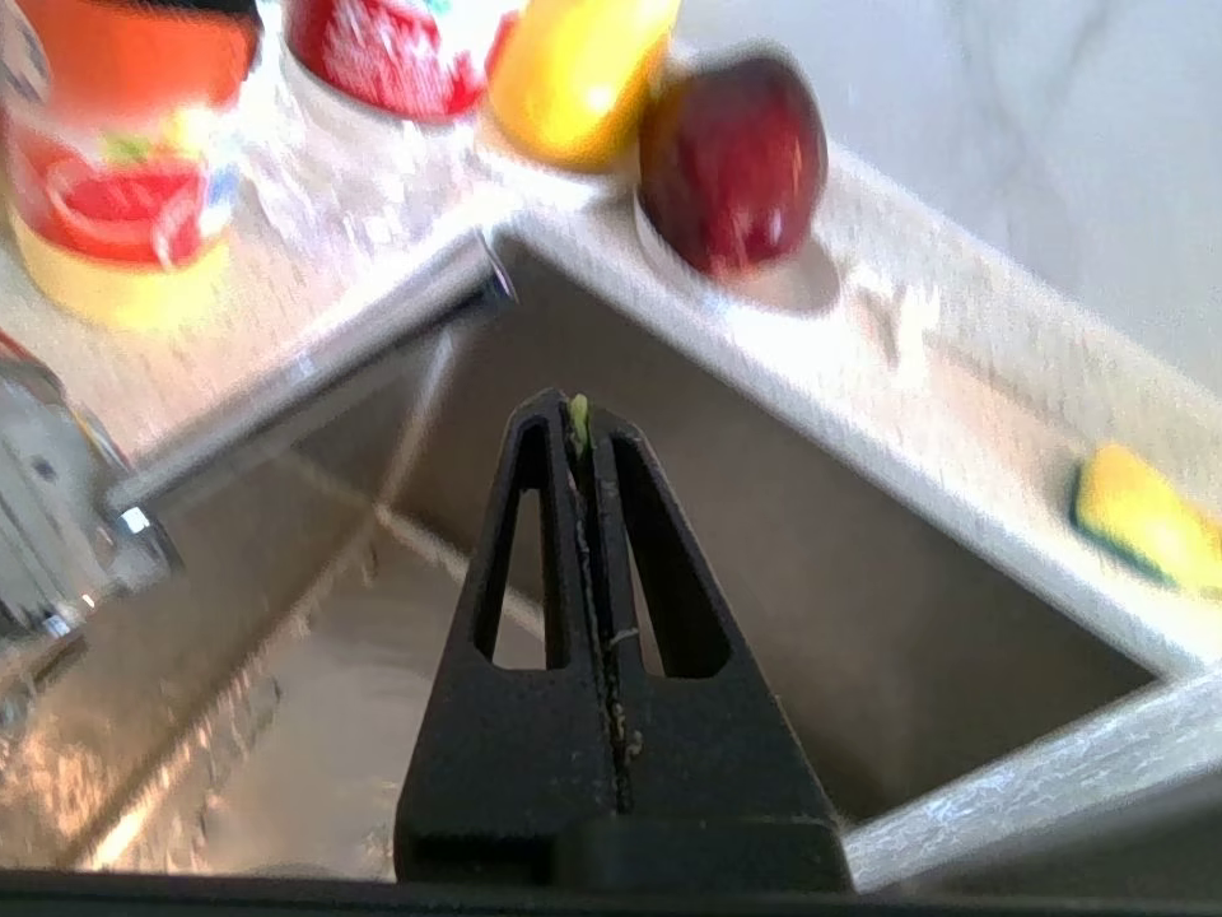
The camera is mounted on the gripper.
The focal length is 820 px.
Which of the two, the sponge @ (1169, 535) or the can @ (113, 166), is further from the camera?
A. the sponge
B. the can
A.
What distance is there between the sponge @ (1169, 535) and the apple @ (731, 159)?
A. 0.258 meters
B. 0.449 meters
A.
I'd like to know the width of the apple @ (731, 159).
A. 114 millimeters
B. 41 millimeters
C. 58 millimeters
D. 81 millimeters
D.
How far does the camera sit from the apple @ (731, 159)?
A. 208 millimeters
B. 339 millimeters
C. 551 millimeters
B.
